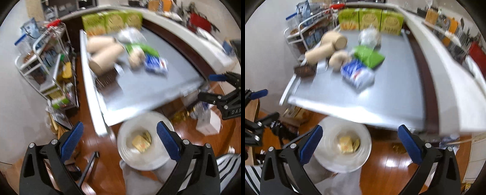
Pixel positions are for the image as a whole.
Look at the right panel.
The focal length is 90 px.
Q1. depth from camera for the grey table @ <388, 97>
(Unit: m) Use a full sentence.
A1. The depth of the grey table @ <388, 97> is 0.208 m.

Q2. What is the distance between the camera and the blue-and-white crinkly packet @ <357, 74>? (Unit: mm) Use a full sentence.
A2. The estimated depth of the blue-and-white crinkly packet @ <357, 74> from the camera is 197 mm.

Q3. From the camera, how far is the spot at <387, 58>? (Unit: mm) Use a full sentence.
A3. The range from the camera to the spot at <387, 58> is 269 mm.

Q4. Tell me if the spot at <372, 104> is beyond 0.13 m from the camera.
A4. Yes.

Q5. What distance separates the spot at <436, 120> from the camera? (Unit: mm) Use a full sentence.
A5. In this image, the depth of the spot at <436, 120> is roughly 117 mm.

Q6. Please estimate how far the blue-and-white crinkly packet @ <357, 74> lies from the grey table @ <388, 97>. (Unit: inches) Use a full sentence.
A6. The distance of the blue-and-white crinkly packet @ <357, 74> from the grey table @ <388, 97> is about 3.4 in.

